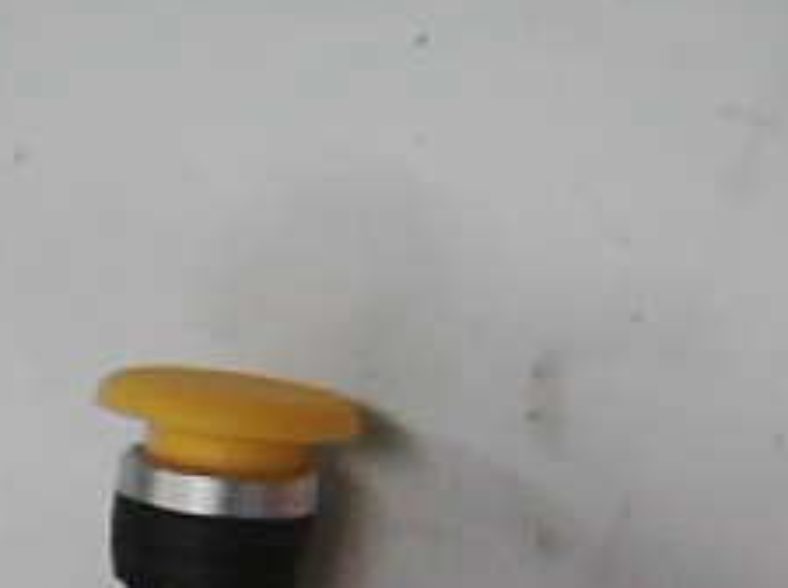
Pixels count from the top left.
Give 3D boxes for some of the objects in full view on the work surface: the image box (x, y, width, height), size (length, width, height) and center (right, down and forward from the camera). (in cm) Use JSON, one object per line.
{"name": "yellow push button switch", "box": [98, 364, 263, 119], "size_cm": [3.4, 1.4, 4.1], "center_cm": [-2.3, 1.9, 25.2]}

